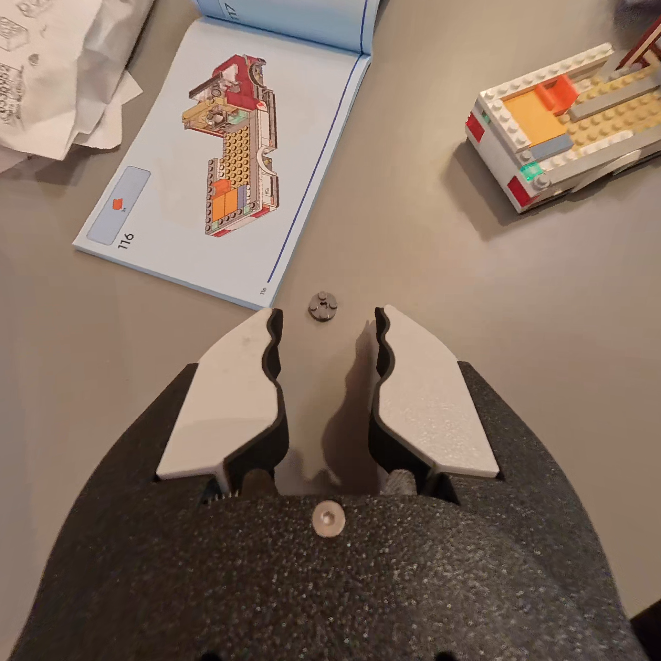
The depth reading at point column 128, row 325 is 15.9 centimetres.
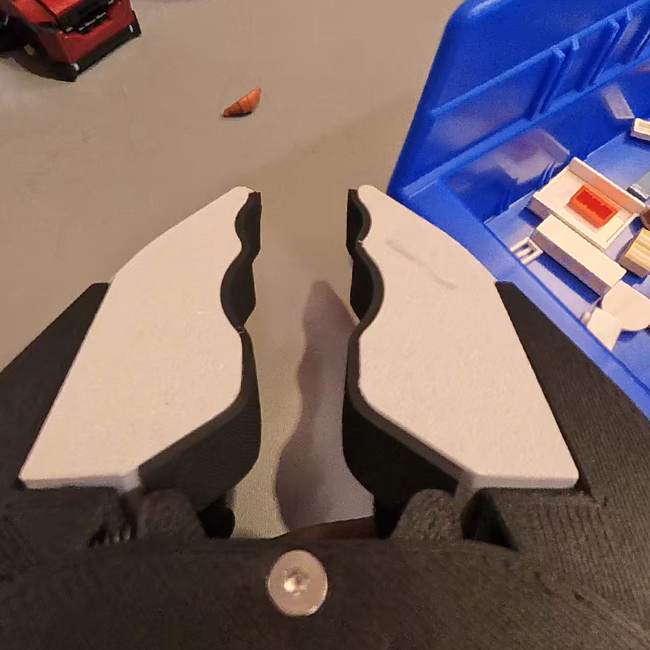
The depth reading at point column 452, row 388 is 7.8 centimetres.
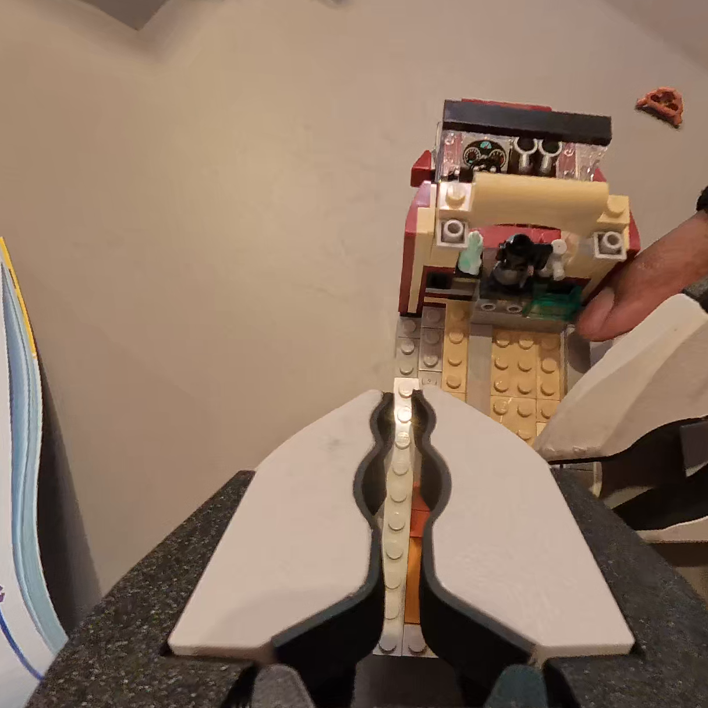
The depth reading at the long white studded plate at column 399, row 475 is 15.0 centimetres.
